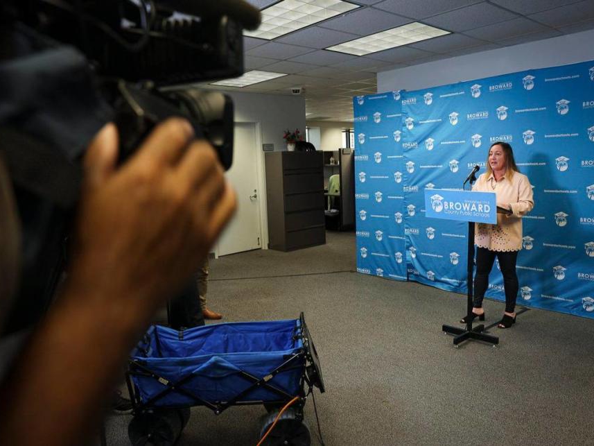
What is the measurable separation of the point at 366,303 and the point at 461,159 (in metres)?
1.84

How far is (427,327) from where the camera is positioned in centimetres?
384

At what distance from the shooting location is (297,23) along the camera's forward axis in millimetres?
3954

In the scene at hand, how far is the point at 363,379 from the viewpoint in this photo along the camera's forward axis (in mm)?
2945

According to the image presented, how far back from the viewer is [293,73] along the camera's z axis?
600 centimetres

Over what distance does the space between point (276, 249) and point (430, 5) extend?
4.88 meters

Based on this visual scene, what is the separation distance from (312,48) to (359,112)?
1112mm

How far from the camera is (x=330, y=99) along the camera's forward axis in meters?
8.75

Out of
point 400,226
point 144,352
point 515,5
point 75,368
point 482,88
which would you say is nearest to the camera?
point 75,368

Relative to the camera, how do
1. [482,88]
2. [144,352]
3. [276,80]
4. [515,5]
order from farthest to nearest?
[276,80], [482,88], [515,5], [144,352]

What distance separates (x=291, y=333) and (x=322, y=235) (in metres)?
5.46

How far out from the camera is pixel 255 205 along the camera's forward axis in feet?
25.1

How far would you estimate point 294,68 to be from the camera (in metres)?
5.67

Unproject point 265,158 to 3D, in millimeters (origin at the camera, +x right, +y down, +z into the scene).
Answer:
(-550, -1114, 7559)

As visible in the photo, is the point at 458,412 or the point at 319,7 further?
the point at 319,7

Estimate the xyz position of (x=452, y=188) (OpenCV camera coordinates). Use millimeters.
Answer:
(1706, -379, 4744)

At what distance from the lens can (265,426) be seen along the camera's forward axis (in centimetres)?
208

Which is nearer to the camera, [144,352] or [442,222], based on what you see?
[144,352]

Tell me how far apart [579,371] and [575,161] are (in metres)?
1.91

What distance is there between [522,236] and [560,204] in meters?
0.48

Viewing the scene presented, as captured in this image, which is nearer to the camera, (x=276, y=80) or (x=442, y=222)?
(x=442, y=222)

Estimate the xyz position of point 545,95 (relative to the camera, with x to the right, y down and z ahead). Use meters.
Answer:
(2.31, -1.18, 4.01)

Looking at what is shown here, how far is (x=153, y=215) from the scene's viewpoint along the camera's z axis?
0.35 metres
